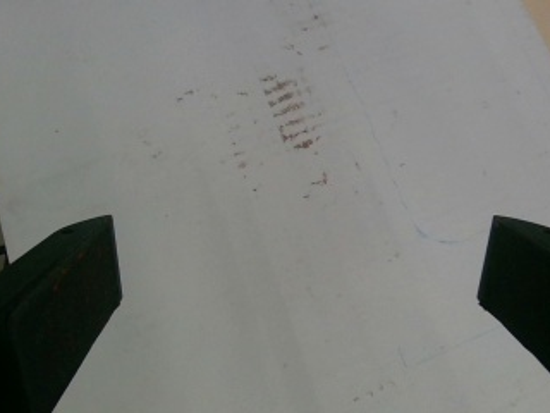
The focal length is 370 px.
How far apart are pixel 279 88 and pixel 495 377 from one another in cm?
28.8

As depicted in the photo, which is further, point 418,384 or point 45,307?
point 418,384

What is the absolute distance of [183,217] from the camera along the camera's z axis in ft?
0.936

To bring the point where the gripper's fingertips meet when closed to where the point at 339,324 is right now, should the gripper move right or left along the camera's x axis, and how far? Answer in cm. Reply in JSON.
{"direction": "right", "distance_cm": 4.4}

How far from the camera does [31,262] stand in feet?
0.222

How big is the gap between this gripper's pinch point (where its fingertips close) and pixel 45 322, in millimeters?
69

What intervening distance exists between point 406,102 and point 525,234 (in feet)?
0.905

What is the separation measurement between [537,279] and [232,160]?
243 millimetres

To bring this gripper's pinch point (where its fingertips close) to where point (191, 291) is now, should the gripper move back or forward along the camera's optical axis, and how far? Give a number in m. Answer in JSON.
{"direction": "forward", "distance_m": 0.162}

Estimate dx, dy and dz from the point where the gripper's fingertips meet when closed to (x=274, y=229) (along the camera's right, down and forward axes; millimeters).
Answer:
(-6, 12, 179)

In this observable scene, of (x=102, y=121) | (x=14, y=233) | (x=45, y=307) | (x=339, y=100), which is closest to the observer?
(x=45, y=307)

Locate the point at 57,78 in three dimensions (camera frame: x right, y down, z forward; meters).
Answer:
(-0.177, -0.104, 0.296)

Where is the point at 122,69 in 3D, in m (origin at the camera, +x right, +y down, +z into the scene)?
(-0.126, -0.114, 0.305)

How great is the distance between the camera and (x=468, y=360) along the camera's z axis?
0.292m

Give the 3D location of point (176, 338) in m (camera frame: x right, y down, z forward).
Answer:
(-0.071, 0.095, 0.267)

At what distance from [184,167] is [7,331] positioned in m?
0.249

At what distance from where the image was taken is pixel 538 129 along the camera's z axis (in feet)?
1.138

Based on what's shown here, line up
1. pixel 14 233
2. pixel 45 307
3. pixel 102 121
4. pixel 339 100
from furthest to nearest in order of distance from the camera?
pixel 339 100 > pixel 102 121 > pixel 14 233 > pixel 45 307

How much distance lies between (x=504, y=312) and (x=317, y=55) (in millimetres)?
288

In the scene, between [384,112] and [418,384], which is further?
[384,112]

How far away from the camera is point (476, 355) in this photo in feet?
0.964

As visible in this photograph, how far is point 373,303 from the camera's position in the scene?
29.1 centimetres

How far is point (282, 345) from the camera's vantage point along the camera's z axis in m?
0.275

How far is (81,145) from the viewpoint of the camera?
0.942 feet

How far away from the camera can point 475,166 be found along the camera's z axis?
1.081 feet

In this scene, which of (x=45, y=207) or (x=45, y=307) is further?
(x=45, y=207)

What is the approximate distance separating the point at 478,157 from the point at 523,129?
55 mm
